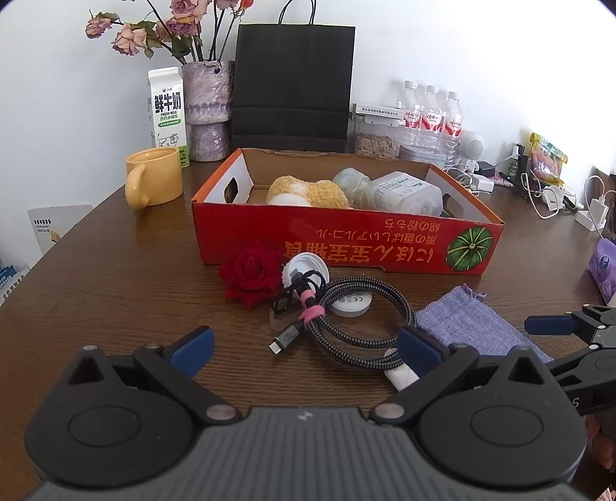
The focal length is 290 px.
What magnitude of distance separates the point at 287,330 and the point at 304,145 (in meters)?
0.49

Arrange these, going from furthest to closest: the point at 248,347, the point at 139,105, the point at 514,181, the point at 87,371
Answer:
1. the point at 514,181
2. the point at 139,105
3. the point at 248,347
4. the point at 87,371

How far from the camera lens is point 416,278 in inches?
11.27

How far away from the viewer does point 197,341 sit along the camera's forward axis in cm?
11.2

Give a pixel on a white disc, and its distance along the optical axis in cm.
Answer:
(352,303), 23.8 cm

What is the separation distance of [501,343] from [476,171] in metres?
0.65

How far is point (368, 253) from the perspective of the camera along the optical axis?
0.908 feet

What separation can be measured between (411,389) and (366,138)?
60.2cm

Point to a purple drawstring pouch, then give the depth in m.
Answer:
(474, 332), 0.215 m

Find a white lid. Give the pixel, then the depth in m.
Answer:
[306,268], 0.245 m

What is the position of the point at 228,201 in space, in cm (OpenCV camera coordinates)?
(-9.5, -6.8, 33.7)

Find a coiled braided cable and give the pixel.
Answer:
(358, 328)

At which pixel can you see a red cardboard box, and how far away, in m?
(347, 247), 0.272 m

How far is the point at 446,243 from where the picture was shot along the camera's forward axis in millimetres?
270

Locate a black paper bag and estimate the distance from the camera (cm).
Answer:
[293, 81], 52.1 cm

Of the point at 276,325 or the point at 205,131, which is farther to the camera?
the point at 205,131

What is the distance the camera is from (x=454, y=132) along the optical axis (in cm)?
62.0

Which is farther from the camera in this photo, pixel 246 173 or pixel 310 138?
pixel 310 138

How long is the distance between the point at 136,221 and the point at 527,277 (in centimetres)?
55.3

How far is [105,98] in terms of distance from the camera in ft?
1.93

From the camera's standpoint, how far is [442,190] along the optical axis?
1.309 feet

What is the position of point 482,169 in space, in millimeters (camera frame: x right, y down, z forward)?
(489, -244, 665)

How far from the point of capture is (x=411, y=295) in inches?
10.44
